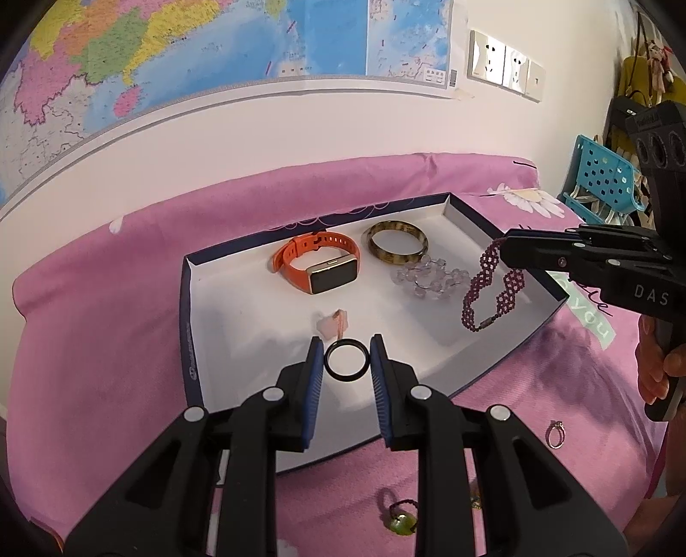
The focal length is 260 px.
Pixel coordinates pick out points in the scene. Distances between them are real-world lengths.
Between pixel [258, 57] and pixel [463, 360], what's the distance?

About 343 millimeters.

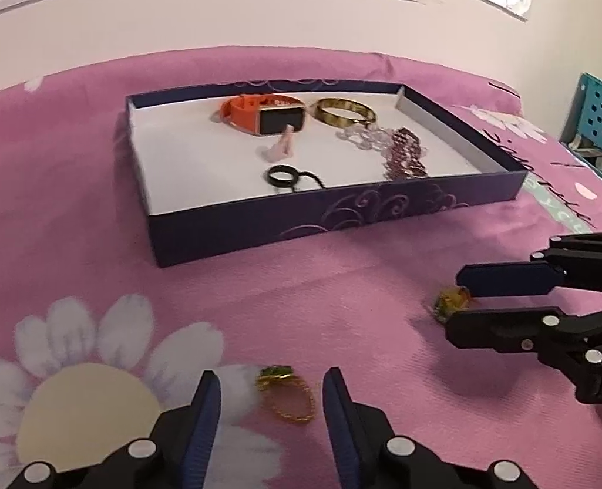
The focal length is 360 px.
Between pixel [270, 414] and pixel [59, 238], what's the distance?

About 154 millimeters.

